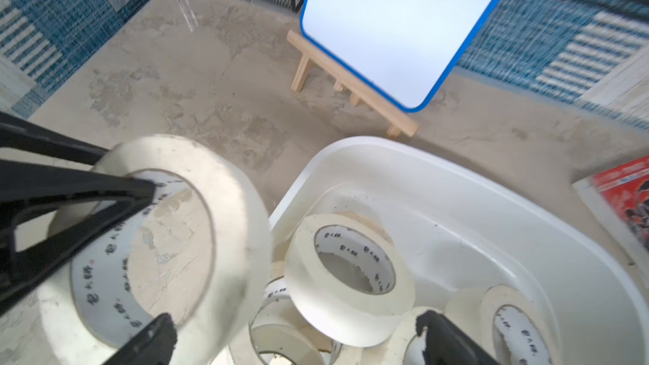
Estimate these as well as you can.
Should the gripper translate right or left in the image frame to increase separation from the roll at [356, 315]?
left
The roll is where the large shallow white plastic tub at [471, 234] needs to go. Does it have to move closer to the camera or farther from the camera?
closer
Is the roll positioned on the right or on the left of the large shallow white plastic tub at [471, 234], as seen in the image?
left
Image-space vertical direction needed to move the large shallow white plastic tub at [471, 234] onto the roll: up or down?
down
